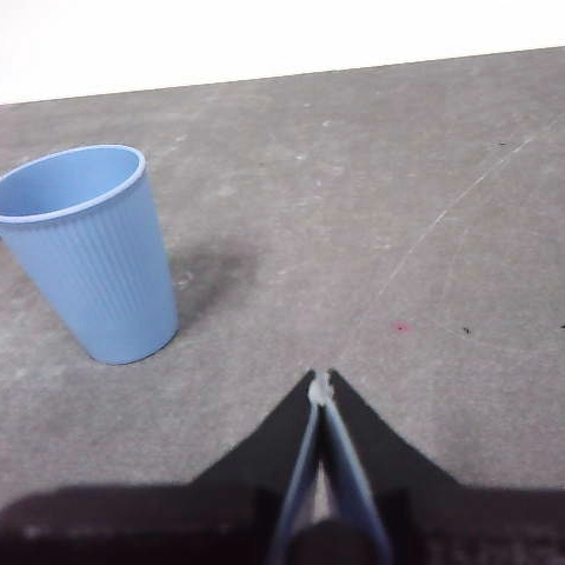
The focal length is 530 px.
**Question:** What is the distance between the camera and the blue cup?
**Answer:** 244 mm

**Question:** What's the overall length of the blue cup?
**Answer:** 122 mm

